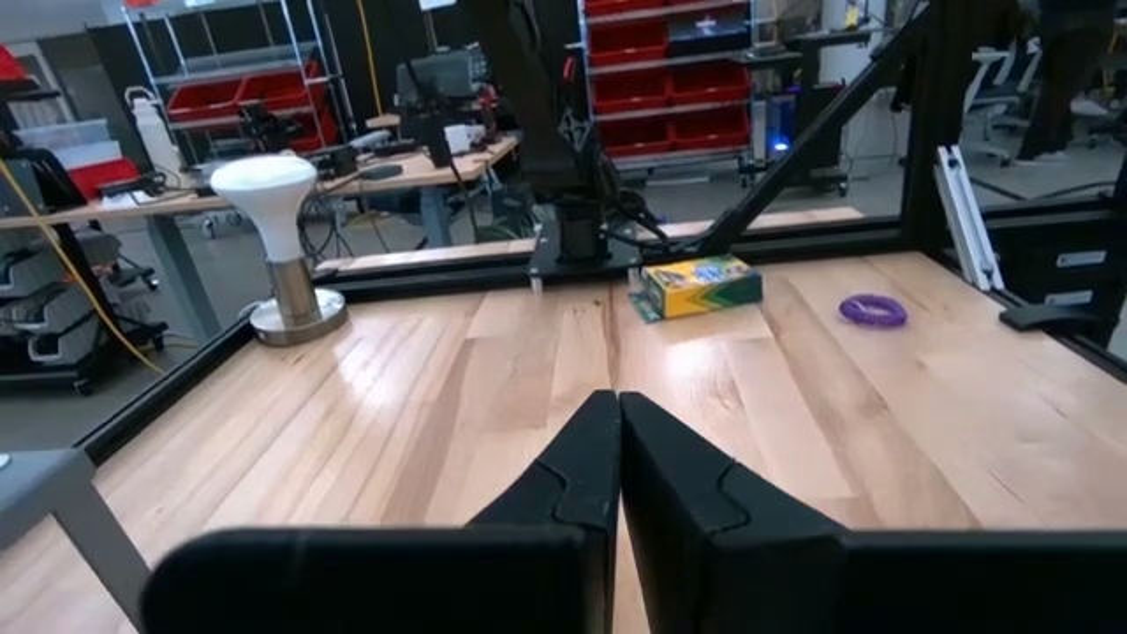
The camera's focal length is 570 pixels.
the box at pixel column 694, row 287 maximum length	11 centimetres
